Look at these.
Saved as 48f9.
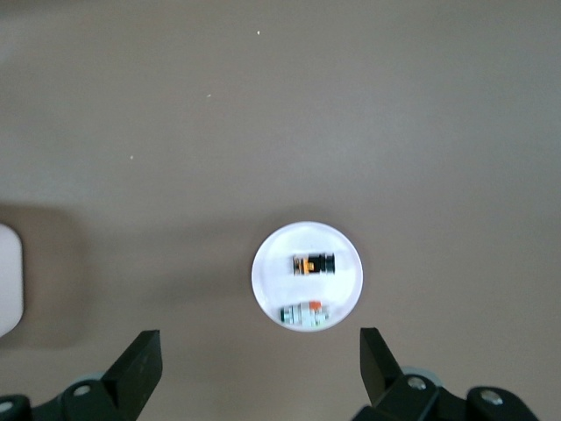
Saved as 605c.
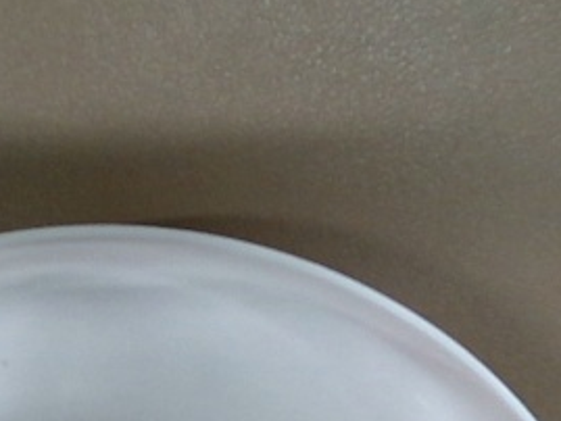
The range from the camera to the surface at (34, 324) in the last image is 13.6 cm.
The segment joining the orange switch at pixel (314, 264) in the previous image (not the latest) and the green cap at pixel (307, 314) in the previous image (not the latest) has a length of 8.7 cm.
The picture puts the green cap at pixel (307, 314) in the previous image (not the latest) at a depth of 55.9 cm.
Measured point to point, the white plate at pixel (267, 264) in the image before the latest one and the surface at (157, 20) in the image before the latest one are 44.0 cm apart.
